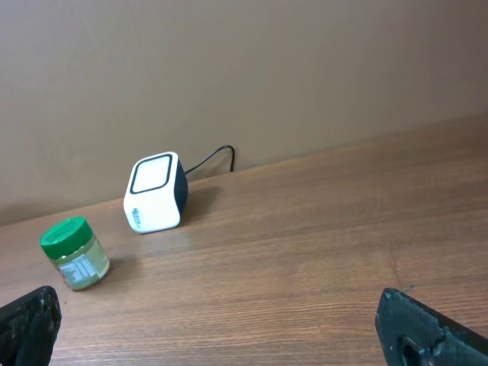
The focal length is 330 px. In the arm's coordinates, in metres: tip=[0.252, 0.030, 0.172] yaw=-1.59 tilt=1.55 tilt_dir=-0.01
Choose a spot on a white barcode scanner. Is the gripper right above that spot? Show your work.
White barcode scanner: at (157, 188)
Going straight down, the gripper lands: below the image
Error right in the image ~ -0.145 m
Error up in the image ~ 0.394 m
Image right, in the arm's axes = (cos(yaw), sin(yaw)) = (cos(-1.59), sin(-1.59)) = (-0.019, -1.000)
Image up, in the arm's axes = (-sin(yaw), cos(yaw)) = (1.000, -0.019)
Move = error right * image right + error up * image up = -0.145 * (-0.019, -1.000) + 0.394 * (1.000, -0.019) = (0.397, 0.138) m
New position = tip + move = (0.252, 0.030) + (0.397, 0.138) = (0.649, 0.168) m
Distance to move = sqrt(0.397**2 + 0.138**2) = 0.420 m
Lined up (within 0.02 m)? 0.420 >= 0.02, so no
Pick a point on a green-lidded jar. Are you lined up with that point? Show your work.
Green-lidded jar: at (71, 247)
Going straight down, the gripper lands: below the image
Error right in the image ~ -0.241 m
Error up in the image ~ 0.276 m
Image right, in the arm's axes = (cos(yaw), sin(yaw)) = (cos(-1.59), sin(-1.59)) = (-0.019, -1.000)
Image up, in the arm's axes = (-sin(yaw), cos(yaw)) = (1.000, -0.019)
Move = error right * image right + error up * image up = -0.241 * (-0.019, -1.000) + 0.276 * (1.000, -0.019) = (0.281, 0.236) m
New position = tip + move = (0.252, 0.030) + (0.281, 0.236) = (0.533, 0.266) m
Distance to move = sqrt(0.281**2 + 0.236**2) = 0.367 m
Lined up (within 0.02 m)? 0.367 >= 0.02, so no
